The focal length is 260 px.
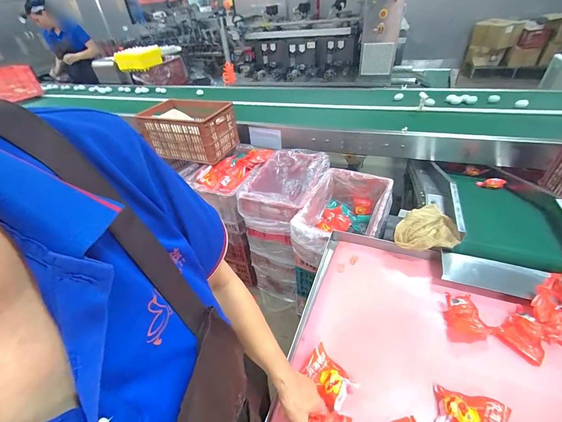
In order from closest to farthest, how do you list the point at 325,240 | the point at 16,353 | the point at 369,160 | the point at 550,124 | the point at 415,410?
the point at 16,353 < the point at 415,410 < the point at 325,240 < the point at 550,124 < the point at 369,160

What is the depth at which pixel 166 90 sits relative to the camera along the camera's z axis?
2.422 m

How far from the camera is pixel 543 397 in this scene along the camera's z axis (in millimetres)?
525

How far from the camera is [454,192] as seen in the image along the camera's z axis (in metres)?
0.864

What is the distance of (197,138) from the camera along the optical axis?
1.397m

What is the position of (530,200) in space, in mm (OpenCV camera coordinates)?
(882, -36, 925)

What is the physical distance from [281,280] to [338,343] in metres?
0.855

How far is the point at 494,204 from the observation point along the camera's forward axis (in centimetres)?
102.7

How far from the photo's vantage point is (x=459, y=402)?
1.648 feet

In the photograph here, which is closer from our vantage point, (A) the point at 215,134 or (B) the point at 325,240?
(B) the point at 325,240

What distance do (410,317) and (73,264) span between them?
0.760 m

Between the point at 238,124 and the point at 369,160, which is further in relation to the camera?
the point at 369,160

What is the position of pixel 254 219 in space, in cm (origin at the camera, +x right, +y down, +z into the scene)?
(-12.1, 3.9, 119.7)

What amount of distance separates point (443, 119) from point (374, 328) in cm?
123.2

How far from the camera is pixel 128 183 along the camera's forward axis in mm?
212

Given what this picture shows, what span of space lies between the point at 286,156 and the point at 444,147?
80.7cm

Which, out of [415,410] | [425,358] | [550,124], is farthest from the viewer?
[550,124]

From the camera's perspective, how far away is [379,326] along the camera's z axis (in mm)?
691

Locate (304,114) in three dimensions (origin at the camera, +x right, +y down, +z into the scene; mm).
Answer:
(162, -673, 1834)

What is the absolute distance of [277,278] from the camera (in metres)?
1.527

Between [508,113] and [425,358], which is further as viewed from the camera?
[508,113]

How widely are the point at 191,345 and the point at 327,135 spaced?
139.9 cm

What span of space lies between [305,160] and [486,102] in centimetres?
105.6
